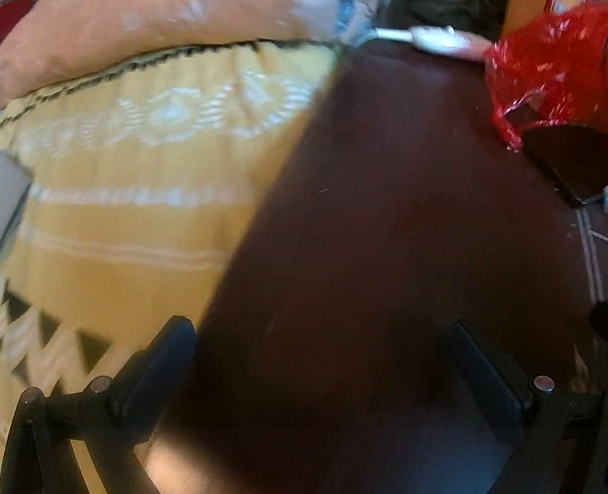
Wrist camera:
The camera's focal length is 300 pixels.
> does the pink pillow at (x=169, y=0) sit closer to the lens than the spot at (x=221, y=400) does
Nope.
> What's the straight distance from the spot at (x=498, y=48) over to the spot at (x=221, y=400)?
31.8 centimetres.
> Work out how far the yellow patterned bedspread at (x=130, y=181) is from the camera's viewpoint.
25.6 centimetres.
